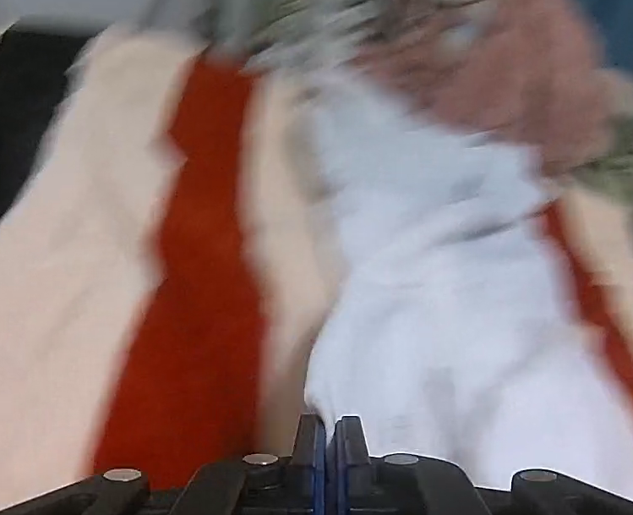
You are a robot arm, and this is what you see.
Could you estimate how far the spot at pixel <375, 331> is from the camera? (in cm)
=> 39.9 centimeters or so.
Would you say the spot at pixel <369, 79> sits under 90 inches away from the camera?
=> yes
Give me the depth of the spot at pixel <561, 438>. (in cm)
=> It's about 35.0 centimeters away.
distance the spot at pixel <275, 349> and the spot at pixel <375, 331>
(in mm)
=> 78 millimeters or so.
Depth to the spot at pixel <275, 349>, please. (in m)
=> It's roughly 0.351 meters from the lens.
